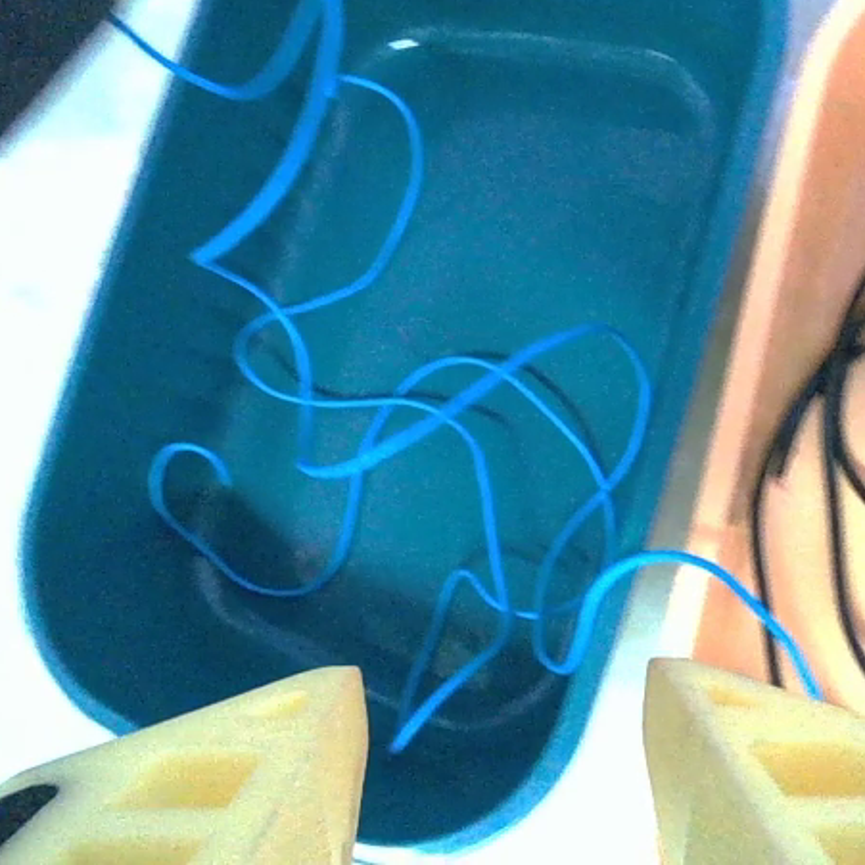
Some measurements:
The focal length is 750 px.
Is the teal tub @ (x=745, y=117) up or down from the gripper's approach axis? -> Up.
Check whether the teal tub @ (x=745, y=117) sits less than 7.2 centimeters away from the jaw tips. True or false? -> False.
